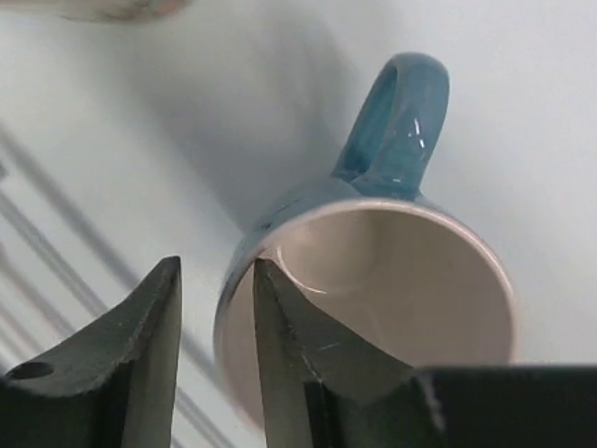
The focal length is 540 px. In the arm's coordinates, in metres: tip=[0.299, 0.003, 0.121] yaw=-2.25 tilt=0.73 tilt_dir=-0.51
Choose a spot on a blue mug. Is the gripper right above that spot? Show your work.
Blue mug: pixel (382, 259)
Where the gripper would land: (252, 209)
Offset right in the picture ~ 0.058 m
Offset up in the picture ~ -0.019 m
Picture right, in the arm's axes = (cos(yaw), sin(yaw)) = (cos(-2.25), sin(-2.25)) = (-0.628, -0.778)
Picture up, in the arm's axes = (-sin(yaw), cos(yaw)) = (0.778, -0.628)
Move = offset right * picture right + offset up * picture up = 0.058 * (-0.628, -0.778) + (-0.019) * (0.778, -0.628) = (-0.051, -0.033) m
Goal = tip + move = (0.299, 0.003) + (-0.051, -0.033) = (0.248, -0.030) m
Length of the move = sqrt((-0.051)**2 + (-0.033)**2) = 0.061 m
Lined up (within 0.02 m)? 0.061 >= 0.02, so no
